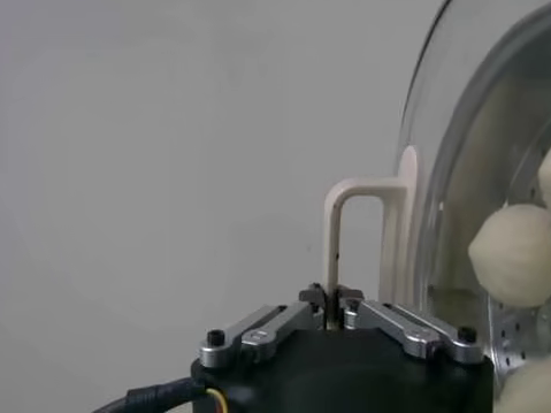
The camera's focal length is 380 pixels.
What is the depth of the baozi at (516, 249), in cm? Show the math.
Real span: about 7.4 cm
Opposite edges: (516, 205), (516, 306)
Span in pixels = 306 - 205 = 101 px
Depth = focal length * real span / span in pixels = 380 * 7.4 / 101 = 27.8 cm
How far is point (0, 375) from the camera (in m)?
0.557
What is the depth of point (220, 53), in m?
0.488
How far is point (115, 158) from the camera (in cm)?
50.6
